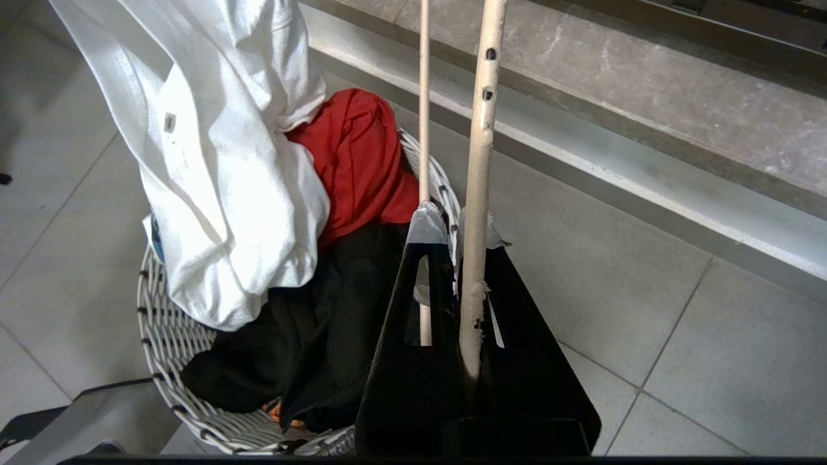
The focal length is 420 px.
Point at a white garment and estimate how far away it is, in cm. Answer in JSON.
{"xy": [210, 81], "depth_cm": 33.8}
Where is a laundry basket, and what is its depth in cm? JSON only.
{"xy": [245, 433], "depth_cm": 41.1}
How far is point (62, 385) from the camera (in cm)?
85.2
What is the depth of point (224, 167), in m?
0.344
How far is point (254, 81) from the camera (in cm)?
35.4
